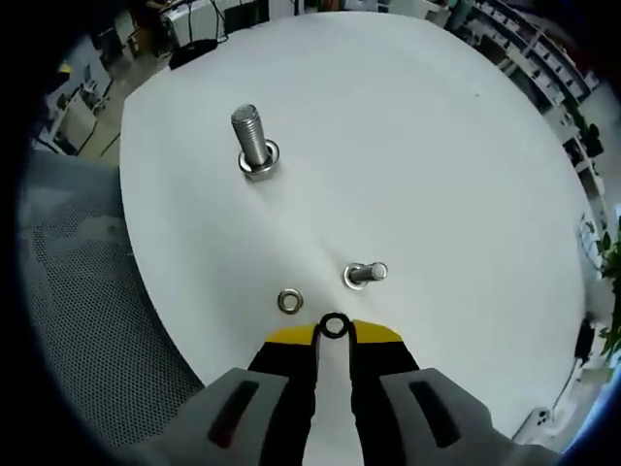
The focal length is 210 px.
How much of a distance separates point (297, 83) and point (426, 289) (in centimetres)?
27.7

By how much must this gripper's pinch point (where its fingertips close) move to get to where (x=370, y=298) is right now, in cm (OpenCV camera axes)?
(2.5, -0.3, 2.7)

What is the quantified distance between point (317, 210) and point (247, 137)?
81mm

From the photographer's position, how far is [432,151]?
20.0 cm

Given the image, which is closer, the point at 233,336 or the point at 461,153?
the point at 233,336

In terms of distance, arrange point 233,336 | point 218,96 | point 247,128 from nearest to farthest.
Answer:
1. point 247,128
2. point 233,336
3. point 218,96

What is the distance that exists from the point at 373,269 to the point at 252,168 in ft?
0.407

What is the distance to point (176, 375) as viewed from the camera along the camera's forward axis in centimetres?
11.7

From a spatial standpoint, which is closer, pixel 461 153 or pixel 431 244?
pixel 431 244

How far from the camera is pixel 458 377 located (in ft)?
0.452

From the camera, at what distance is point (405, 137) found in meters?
0.201

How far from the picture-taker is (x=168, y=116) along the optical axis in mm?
191

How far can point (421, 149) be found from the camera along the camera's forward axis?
0.198 meters

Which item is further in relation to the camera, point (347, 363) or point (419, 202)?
point (419, 202)

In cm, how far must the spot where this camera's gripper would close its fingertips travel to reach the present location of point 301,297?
3.7

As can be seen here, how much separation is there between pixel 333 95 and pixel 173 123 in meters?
0.213

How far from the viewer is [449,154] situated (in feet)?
0.665

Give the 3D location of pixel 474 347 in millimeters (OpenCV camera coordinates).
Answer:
(158, 120, 147)

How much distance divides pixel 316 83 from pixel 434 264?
0.253 meters

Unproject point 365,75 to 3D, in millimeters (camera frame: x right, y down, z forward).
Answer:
(59, -228, 230)

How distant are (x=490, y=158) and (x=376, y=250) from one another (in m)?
0.241

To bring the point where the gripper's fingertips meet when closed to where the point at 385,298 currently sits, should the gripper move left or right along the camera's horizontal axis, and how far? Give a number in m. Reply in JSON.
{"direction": "right", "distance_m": 0.038}

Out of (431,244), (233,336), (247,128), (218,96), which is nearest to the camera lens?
(247,128)

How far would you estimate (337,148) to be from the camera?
0.188 m

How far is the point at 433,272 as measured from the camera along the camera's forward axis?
0.164 metres

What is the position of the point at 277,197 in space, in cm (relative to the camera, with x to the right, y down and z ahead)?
(-4.0, -3.0, 17.0)

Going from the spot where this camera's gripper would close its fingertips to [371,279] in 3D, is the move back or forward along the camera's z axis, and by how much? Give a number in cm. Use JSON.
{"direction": "back", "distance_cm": 1.9}
